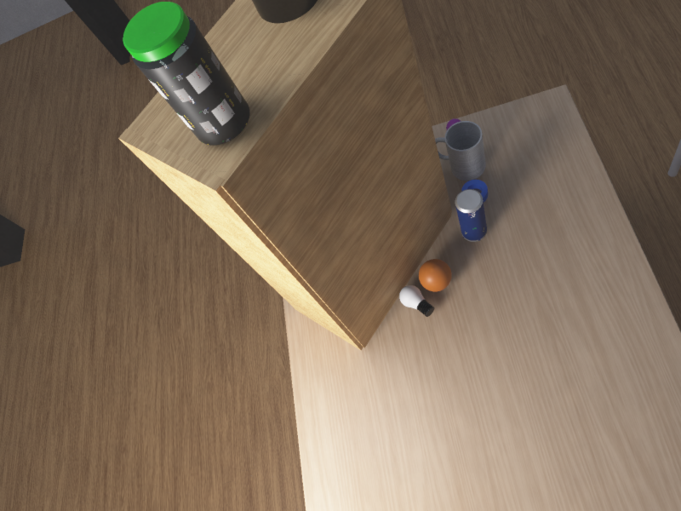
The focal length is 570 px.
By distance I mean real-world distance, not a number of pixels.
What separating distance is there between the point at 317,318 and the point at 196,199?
456mm

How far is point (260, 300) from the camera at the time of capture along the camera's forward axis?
7.140 ft

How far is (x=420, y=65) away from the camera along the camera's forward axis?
2.449 m

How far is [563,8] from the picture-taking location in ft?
7.729

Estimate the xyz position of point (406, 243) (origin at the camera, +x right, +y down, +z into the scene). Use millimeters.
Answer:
(129, -24, 1107)

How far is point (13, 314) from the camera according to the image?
2.513m

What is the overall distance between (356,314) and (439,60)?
1.707 meters

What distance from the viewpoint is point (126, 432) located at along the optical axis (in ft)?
6.888

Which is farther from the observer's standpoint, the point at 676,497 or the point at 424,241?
the point at 424,241

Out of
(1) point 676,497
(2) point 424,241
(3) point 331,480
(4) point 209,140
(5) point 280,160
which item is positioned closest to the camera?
(4) point 209,140

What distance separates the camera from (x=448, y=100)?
2.324 m

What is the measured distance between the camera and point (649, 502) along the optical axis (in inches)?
36.07

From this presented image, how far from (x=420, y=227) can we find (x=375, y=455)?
0.446 m

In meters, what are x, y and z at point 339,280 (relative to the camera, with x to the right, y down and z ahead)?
(-0.002, 0.042, 0.948)

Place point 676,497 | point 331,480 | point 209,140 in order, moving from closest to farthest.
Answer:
point 209,140 < point 676,497 < point 331,480

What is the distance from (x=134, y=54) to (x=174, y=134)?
0.512ft

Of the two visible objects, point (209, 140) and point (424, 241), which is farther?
point (424, 241)

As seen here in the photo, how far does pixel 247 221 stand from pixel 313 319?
549 millimetres

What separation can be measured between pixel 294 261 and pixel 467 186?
572 mm

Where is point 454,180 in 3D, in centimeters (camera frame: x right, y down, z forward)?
(25.8, -17.0, 127.8)

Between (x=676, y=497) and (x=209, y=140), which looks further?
(x=676, y=497)

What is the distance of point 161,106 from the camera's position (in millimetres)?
714

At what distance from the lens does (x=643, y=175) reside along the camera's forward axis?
76.58 inches
